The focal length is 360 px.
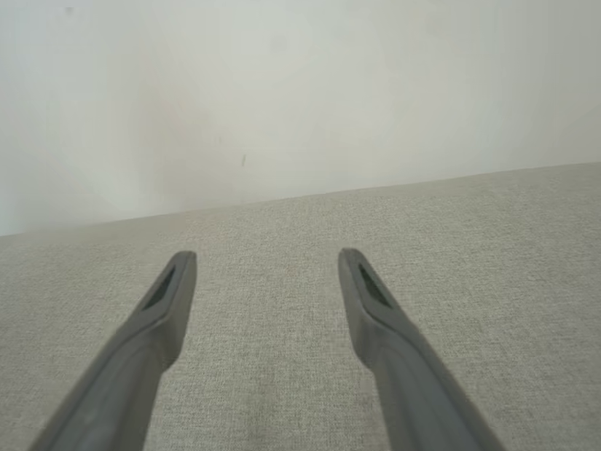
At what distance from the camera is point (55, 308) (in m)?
0.259

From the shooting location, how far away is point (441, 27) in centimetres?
43.8

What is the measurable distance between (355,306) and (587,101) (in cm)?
55.1

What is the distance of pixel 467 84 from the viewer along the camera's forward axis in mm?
469

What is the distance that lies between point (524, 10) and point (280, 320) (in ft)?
1.526

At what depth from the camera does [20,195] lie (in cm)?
57.2

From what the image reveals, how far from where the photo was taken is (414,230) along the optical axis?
0.958ft

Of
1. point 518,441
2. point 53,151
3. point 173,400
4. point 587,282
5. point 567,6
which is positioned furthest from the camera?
point 53,151

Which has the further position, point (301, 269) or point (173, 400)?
point (301, 269)

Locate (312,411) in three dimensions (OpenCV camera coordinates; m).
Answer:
(0.006, 0.088, 0.170)

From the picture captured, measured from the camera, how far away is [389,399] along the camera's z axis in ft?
0.243

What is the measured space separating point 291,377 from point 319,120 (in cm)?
38.5

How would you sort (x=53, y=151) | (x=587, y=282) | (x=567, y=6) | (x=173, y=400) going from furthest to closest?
(x=53, y=151) > (x=567, y=6) > (x=587, y=282) > (x=173, y=400)

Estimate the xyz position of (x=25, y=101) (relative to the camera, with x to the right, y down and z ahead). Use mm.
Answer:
(-408, -184, 495)

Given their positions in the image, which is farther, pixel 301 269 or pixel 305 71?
pixel 305 71

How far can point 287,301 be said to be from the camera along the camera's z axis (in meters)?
0.234

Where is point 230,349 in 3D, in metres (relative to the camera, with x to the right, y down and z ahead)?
(-0.041, 0.072, 0.207)

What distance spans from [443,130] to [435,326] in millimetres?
368

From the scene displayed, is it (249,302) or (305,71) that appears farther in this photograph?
(305,71)

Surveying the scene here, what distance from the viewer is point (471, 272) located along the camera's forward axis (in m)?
0.239

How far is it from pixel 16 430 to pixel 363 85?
0.478 metres

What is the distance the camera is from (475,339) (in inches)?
7.63

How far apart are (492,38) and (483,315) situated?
1.266 feet
